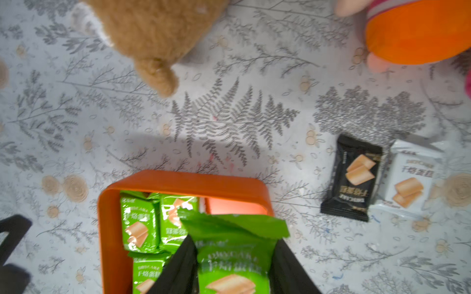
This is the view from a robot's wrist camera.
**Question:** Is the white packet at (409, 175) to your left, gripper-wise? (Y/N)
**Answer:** N

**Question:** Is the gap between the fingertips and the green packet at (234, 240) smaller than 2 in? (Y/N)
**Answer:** Y

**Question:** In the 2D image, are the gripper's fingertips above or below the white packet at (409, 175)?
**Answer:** Below.

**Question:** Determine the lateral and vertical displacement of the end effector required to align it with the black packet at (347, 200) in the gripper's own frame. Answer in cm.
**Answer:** 12.9 cm to the right, 4.7 cm down.

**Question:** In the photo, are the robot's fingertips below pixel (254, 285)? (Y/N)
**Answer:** N.

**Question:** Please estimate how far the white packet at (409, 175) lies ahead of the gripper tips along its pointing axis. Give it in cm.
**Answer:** 8.7 cm.

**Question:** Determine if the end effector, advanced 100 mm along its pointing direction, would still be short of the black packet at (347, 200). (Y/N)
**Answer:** N

